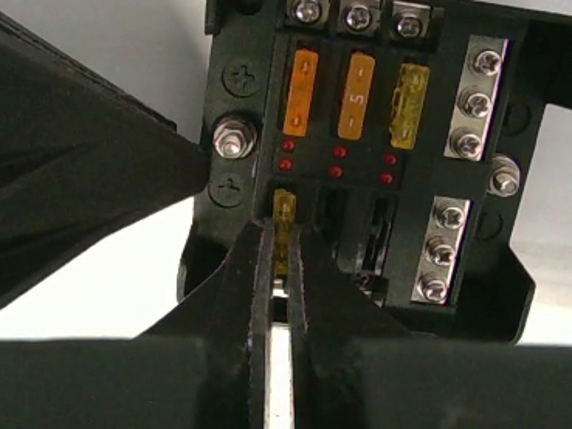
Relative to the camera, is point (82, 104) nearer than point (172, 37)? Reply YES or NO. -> YES
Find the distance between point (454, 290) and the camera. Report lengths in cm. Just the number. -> 15.8
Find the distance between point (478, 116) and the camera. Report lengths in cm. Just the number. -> 14.0
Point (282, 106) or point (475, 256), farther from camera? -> point (475, 256)
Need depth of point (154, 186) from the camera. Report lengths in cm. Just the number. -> 14.5
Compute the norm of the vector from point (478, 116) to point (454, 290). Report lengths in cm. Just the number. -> 4.6
